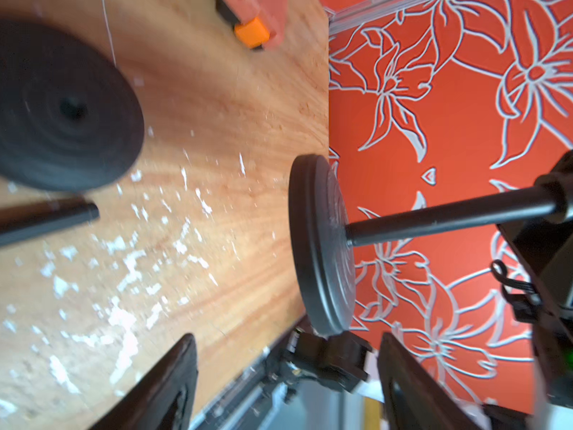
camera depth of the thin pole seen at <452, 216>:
5.5 inches
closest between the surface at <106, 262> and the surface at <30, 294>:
The surface at <30, 294>
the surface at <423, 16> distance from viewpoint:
24.3 inches
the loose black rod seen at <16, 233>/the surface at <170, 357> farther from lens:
The loose black rod seen at <16, 233>
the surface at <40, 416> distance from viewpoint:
7.0 inches
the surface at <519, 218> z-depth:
5.2 inches
